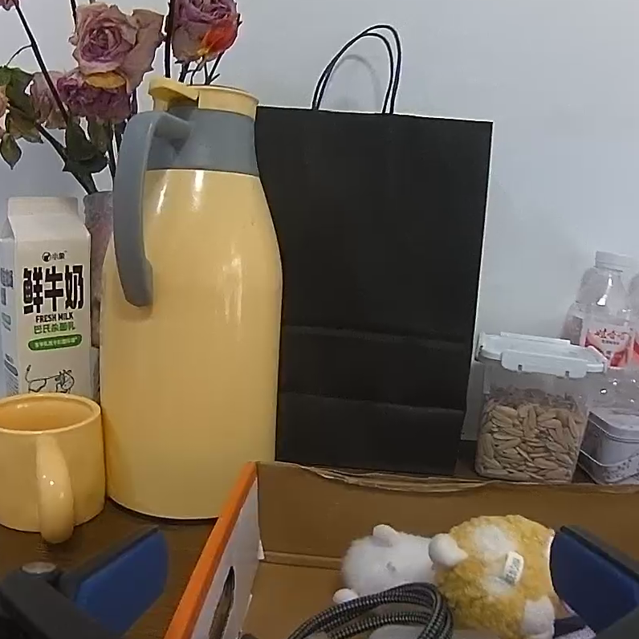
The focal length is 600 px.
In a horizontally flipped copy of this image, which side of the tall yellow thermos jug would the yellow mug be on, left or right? right
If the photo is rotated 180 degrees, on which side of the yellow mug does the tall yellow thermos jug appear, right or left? left
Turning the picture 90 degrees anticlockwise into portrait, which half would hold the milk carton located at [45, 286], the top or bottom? bottom
